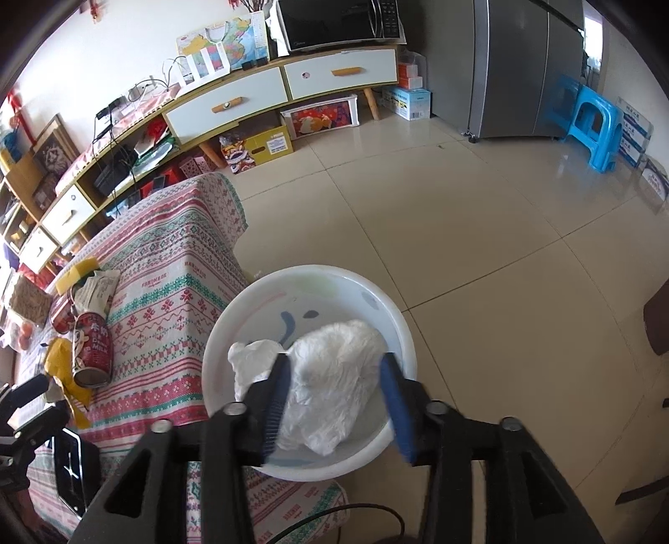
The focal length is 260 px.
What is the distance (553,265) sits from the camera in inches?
20.74

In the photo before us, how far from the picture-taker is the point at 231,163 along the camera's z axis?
87.5cm

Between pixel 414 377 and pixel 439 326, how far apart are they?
370mm

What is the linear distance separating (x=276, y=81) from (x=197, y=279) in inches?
35.70

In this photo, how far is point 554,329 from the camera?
1.478 feet

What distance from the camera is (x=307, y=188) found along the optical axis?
795mm

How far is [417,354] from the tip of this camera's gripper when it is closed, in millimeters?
402

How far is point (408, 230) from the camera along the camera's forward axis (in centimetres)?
64.7

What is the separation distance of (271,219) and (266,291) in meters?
0.563

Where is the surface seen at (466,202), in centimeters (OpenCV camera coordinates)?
(39.2, -27.8, 67.4)

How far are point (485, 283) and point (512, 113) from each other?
85.5 cm

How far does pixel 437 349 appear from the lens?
48.6cm

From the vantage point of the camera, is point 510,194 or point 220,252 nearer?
point 220,252

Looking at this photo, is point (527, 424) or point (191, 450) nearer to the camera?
point (191, 450)

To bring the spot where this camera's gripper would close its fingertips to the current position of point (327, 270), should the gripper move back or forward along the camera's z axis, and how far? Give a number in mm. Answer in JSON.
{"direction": "forward", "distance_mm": 103}

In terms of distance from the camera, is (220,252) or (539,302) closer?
(220,252)

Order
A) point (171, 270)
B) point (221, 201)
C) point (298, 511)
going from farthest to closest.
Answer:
point (221, 201)
point (171, 270)
point (298, 511)

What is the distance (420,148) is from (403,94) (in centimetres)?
36.8

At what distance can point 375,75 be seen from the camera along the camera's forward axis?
2.561 ft

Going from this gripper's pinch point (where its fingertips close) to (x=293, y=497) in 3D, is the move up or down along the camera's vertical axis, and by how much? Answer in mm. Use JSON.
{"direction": "down", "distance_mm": 206}

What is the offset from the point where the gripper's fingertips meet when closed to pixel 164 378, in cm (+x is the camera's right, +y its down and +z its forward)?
(-16.7, 4.4, 7.1)

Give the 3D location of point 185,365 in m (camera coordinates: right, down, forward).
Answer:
(-0.140, 0.066, 0.203)

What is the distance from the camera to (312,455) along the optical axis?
165 mm

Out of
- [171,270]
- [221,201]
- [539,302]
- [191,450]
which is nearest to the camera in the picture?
[191,450]

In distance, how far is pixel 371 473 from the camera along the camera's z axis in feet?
1.257

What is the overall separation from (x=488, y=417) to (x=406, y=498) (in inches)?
8.71

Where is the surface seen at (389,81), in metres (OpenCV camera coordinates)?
(0.233, -0.927, 0.818)
